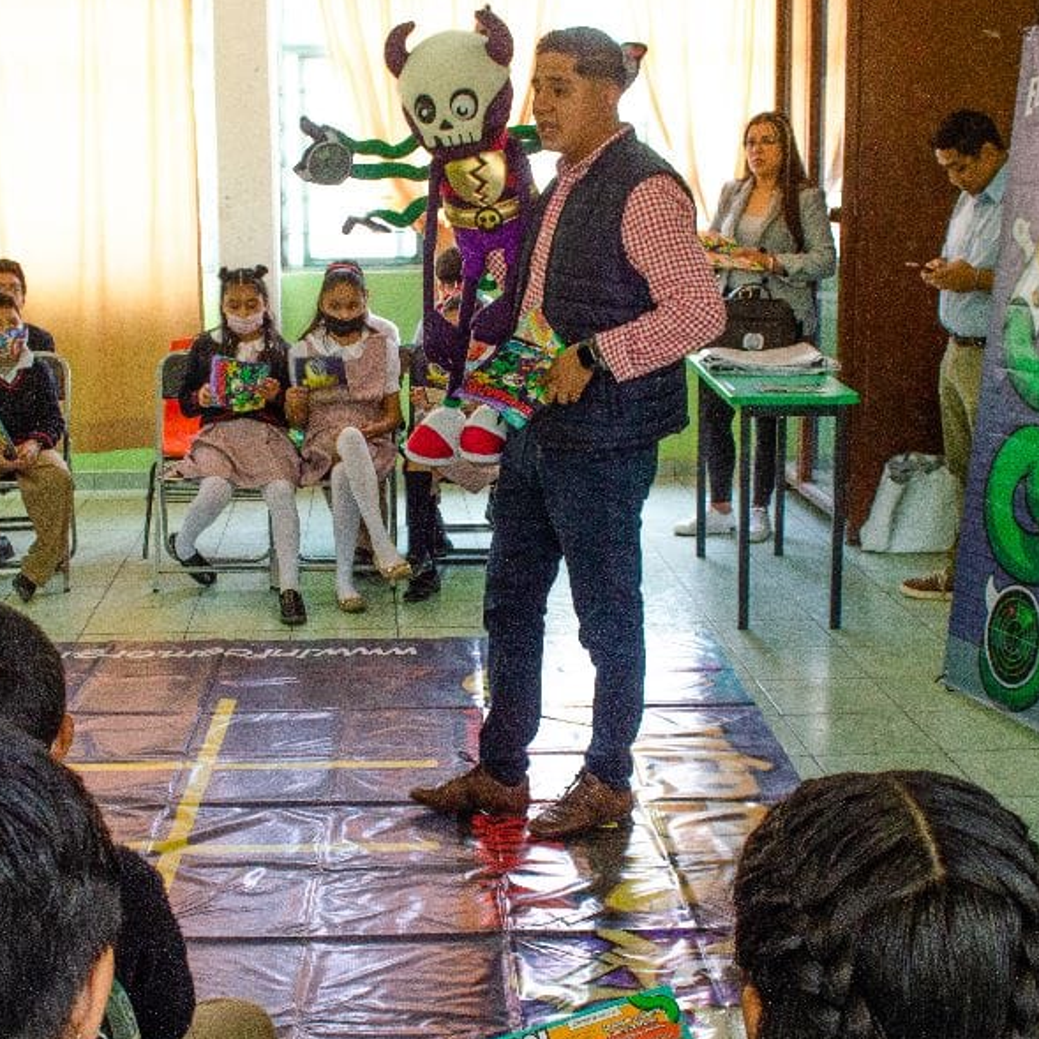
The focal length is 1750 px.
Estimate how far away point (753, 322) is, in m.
6.207
